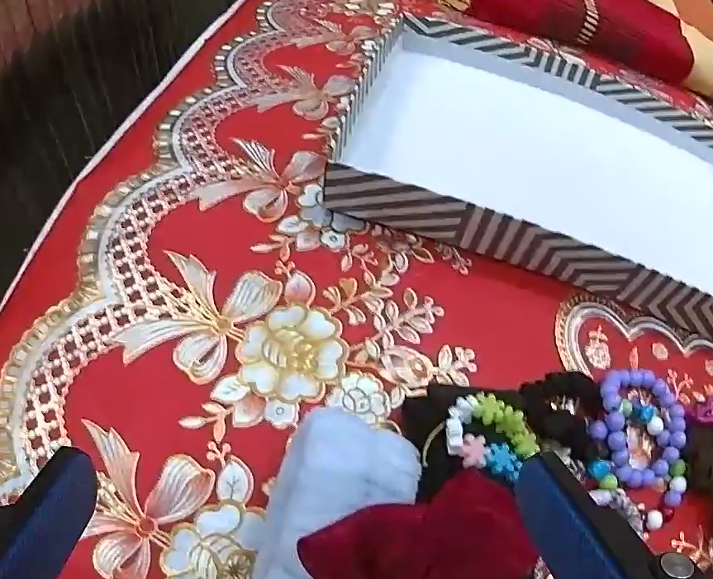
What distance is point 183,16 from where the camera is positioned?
0.558 meters

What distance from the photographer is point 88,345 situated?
0.755 ft

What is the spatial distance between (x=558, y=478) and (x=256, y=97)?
34.2 centimetres

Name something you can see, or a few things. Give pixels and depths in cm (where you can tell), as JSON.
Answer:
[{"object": "dark red velvet bow", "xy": [396, 572], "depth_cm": 15.2}, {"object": "multicoloured bracelet", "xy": [495, 440]}, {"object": "purple bead bracelet", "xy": [644, 432]}, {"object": "white floor", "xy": [553, 168], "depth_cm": 34.3}]

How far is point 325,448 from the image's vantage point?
17.6cm

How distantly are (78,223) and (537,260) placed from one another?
0.270 m

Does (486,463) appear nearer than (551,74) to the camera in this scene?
Yes

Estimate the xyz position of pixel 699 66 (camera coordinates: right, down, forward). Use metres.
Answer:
(0.406, -0.263, 0.455)

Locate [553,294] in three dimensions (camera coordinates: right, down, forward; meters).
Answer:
(0.114, 0.002, 0.278)

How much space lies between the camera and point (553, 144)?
1.186 feet

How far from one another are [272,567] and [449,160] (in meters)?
0.269

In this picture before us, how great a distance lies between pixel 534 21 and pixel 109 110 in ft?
1.507

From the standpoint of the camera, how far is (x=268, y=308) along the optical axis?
0.253 m

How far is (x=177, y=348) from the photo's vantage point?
23.5 cm

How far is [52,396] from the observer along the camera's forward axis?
0.212 meters

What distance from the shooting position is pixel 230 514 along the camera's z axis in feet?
0.635

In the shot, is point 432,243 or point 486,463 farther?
point 432,243
